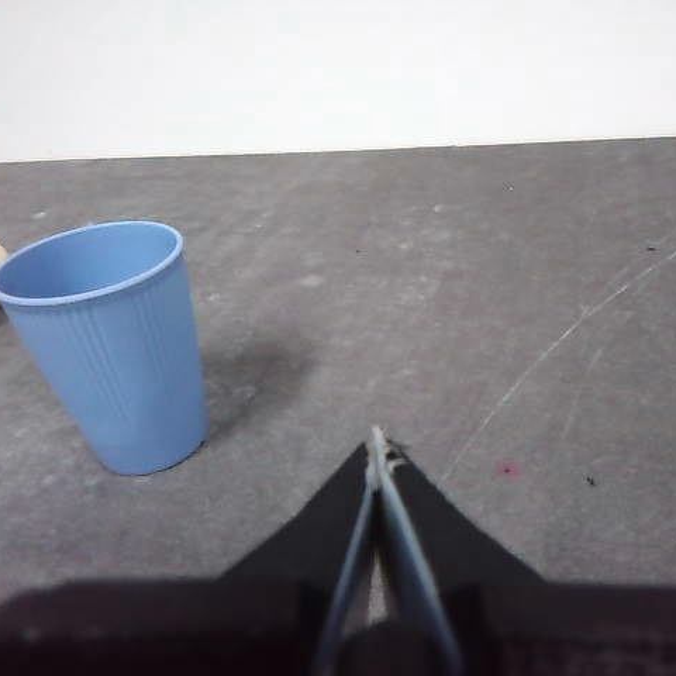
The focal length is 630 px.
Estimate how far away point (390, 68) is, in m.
0.691
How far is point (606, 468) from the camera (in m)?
0.289
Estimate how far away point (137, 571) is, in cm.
26.7
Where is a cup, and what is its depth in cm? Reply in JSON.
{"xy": [107, 344], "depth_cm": 26.6}
